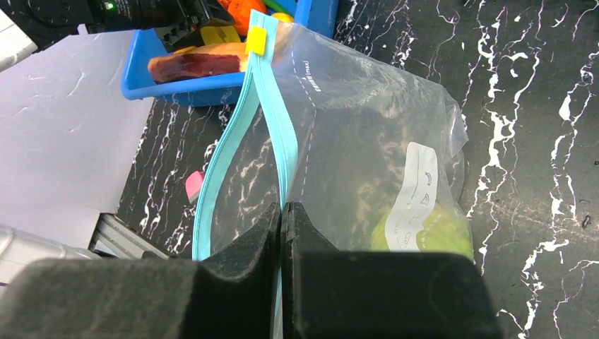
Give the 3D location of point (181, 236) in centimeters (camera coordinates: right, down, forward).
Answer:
(-22.0, 11.9, 57.1)

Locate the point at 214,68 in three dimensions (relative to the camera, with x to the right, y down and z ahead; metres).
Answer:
(-0.129, -0.156, 0.460)

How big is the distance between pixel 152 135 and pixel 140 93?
0.647 ft

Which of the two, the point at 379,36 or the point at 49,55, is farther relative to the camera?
the point at 49,55

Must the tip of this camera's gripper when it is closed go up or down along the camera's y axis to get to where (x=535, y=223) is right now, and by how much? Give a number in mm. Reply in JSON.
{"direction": "down", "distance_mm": 33}

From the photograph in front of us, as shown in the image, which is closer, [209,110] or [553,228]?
[553,228]

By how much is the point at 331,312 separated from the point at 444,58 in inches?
16.84

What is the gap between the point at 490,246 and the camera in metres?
0.316

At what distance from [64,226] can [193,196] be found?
1.181 ft

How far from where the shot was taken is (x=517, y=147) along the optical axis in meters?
0.323

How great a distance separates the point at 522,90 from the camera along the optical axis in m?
0.332

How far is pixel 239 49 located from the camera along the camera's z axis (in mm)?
462

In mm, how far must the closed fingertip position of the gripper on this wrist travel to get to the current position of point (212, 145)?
463

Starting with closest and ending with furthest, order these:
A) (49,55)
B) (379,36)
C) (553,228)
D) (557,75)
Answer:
1. (553,228)
2. (557,75)
3. (379,36)
4. (49,55)

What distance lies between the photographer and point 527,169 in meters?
0.314

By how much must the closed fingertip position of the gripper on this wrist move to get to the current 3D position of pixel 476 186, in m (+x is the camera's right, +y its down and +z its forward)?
(0.203, -0.002, 0.186)

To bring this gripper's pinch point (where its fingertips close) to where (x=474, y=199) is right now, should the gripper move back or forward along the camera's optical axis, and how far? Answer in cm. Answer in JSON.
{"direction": "forward", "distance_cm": 18.5}

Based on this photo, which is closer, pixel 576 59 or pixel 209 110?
pixel 576 59

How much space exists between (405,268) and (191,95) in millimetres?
555

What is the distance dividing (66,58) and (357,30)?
565mm

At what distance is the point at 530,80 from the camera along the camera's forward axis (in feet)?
1.084

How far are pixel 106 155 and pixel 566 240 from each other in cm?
81.9

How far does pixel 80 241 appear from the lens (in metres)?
0.707

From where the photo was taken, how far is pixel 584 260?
0.277 m

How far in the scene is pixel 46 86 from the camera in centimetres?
58.6

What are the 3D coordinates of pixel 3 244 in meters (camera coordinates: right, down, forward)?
(-0.326, 0.078, 0.334)

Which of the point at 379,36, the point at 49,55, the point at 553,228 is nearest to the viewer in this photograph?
the point at 553,228
